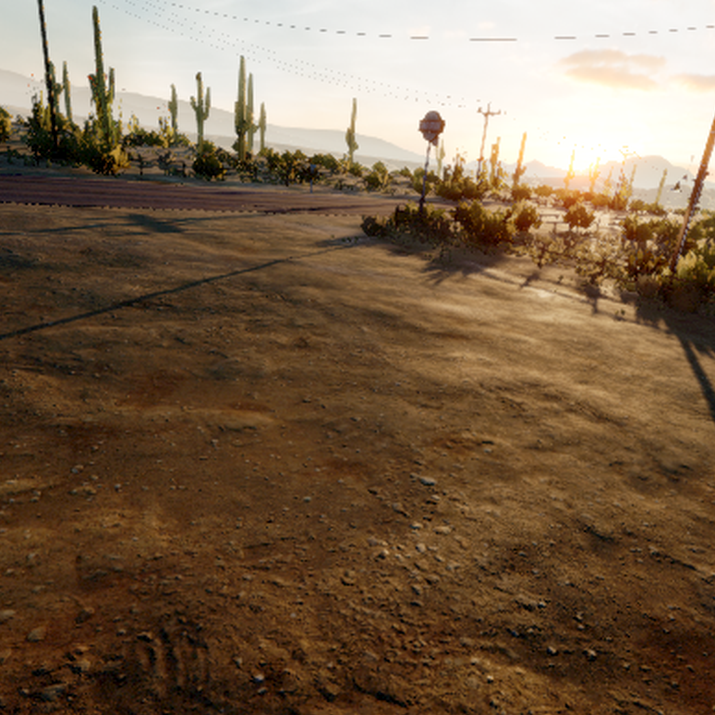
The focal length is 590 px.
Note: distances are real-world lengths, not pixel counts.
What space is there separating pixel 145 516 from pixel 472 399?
5.06 metres

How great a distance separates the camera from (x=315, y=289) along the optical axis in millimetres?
14375

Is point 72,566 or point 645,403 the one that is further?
point 645,403

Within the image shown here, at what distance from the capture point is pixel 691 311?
17889 millimetres

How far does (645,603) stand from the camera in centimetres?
462

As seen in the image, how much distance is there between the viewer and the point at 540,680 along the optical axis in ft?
12.3

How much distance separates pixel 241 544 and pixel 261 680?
1.57 meters

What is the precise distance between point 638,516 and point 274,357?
6.07m

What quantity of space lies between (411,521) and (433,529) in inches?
10.0

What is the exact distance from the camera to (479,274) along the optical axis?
19.6 m

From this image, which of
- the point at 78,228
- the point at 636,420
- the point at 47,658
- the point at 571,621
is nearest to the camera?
the point at 47,658

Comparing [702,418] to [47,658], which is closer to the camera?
[47,658]

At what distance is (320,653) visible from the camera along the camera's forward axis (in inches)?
154

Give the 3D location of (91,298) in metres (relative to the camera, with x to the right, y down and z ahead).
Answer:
(-4.77, -0.97, 11.88)

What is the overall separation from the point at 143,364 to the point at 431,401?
4.16 meters

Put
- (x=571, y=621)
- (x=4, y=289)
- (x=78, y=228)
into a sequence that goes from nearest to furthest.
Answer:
(x=571, y=621), (x=4, y=289), (x=78, y=228)

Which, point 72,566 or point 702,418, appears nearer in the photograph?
point 72,566

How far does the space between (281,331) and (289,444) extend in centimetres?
443

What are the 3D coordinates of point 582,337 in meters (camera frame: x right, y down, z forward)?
(5.21, -0.46, 13.29)

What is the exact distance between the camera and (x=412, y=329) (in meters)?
12.2

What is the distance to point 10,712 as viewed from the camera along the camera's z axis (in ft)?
11.2

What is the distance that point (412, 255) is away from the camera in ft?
69.8

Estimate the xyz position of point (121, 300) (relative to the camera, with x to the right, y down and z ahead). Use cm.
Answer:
(-429, -95, 1196)
